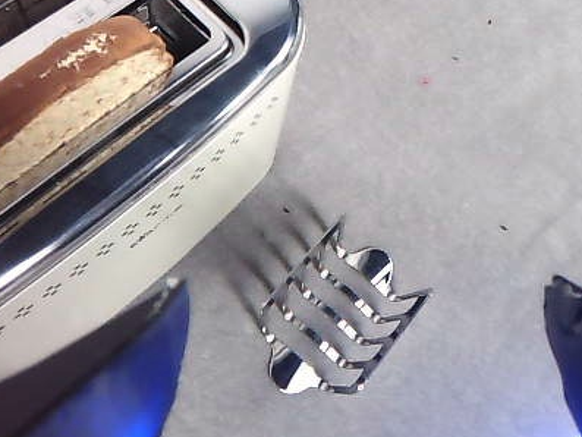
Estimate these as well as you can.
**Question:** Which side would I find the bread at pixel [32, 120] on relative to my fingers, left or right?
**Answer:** Left

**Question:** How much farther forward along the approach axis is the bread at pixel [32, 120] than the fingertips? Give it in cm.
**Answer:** 10.7 centimetres

